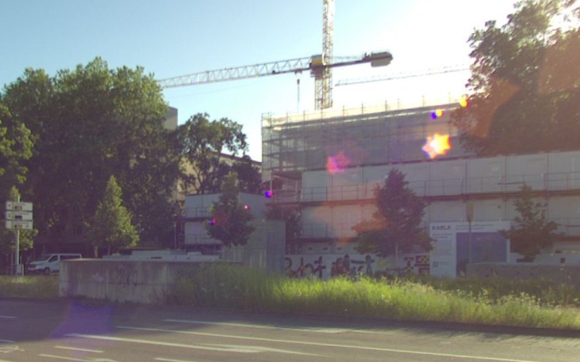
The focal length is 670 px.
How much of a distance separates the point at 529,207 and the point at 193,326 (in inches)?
1430

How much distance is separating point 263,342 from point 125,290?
7.17 metres

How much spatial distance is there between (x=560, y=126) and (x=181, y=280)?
50935 mm

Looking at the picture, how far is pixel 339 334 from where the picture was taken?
11518 mm

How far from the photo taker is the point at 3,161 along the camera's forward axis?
64833 millimetres

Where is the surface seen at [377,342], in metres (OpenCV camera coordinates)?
(1.32, 2.45, 10.76)

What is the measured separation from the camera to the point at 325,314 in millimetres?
13918

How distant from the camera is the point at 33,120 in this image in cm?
7612

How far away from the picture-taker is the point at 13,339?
10739 millimetres

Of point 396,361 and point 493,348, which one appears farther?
point 493,348

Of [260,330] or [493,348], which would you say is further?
[260,330]

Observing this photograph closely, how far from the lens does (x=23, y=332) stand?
11.5m

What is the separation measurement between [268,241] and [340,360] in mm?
36753

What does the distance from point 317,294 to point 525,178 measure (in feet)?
123

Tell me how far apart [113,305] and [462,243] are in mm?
35742

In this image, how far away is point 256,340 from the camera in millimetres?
10729

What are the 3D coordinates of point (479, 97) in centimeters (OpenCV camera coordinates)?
(1637, -705, 6602)

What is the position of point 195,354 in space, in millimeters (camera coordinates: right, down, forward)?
(-1298, 2366, 9190)

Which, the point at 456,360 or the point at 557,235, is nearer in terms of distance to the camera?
the point at 456,360

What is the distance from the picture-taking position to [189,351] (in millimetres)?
9558

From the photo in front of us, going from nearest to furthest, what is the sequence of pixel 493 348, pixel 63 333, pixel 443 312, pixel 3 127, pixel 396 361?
pixel 396 361
pixel 493 348
pixel 63 333
pixel 443 312
pixel 3 127

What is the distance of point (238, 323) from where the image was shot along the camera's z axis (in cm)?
1321

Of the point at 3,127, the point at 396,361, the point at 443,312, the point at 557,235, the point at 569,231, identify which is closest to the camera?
the point at 396,361
